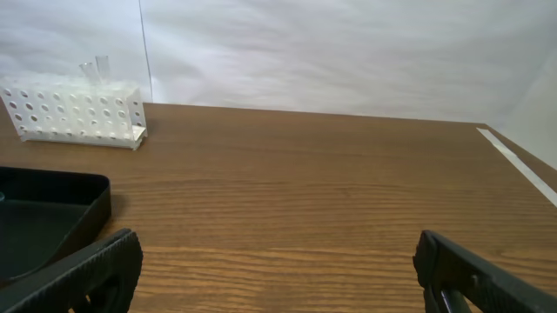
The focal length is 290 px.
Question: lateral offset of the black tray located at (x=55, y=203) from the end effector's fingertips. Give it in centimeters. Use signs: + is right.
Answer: -27

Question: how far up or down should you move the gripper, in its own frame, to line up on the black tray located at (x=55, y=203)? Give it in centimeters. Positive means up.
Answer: -13

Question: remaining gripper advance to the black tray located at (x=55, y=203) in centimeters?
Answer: 19

